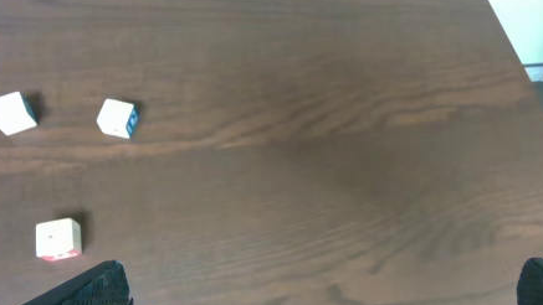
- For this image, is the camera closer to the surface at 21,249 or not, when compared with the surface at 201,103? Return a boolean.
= True
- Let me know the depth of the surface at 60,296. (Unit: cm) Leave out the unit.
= 8.3
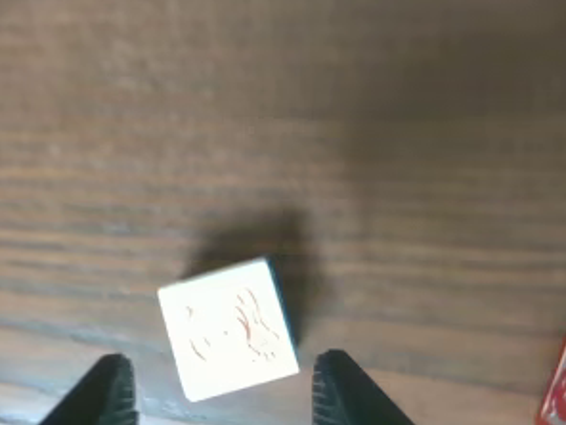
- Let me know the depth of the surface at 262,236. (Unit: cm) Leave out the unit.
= 19.7
